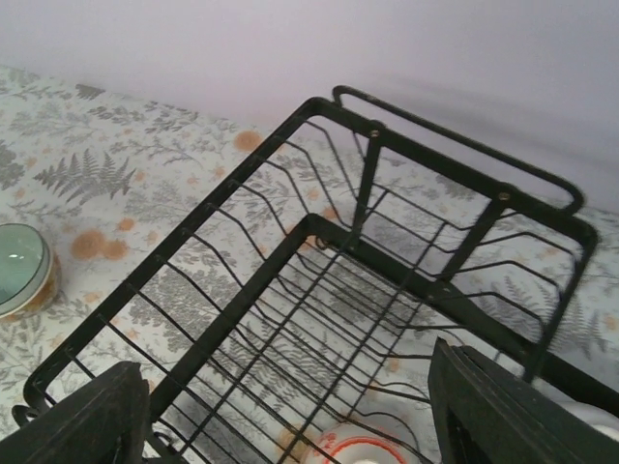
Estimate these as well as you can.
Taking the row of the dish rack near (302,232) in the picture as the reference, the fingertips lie below it.
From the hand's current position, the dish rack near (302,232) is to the right.
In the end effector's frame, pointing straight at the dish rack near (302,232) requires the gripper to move down.
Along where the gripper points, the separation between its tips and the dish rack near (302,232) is 35.7 centimeters.
